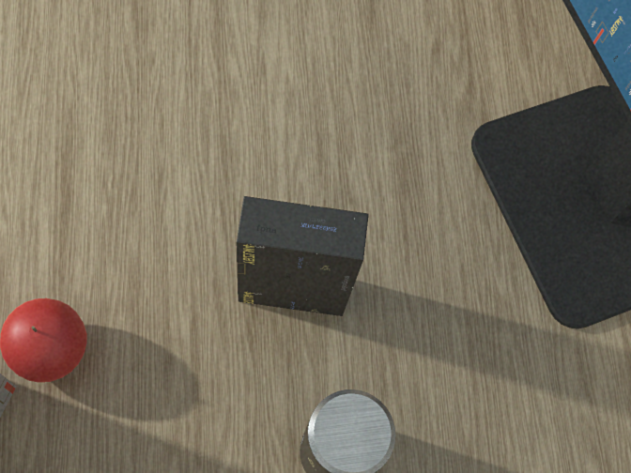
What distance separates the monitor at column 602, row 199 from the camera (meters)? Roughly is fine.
Along the camera's viewing axis, the monitor at column 602, row 199 is 0.89 meters out.
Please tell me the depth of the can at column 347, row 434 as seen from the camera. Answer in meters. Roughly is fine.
In this image, the depth of the can at column 347, row 434 is roughly 0.69 meters.
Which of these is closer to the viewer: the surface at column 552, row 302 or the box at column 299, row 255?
Weighing the surface at column 552, row 302 against the box at column 299, row 255 for camera distance, the nearer is the box at column 299, row 255.
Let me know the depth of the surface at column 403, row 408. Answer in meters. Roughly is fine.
Along the camera's viewing axis, the surface at column 403, row 408 is 0.83 meters out.
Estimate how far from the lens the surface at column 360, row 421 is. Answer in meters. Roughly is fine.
The surface at column 360, row 421 has a depth from the camera of 0.70 meters.
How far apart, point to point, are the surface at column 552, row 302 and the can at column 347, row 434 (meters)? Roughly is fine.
The surface at column 552, row 302 and the can at column 347, row 434 sit about 0.27 meters from each other.
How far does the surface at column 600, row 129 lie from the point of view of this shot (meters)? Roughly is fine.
The z-distance from the camera to the surface at column 600, row 129 is 0.92 meters.
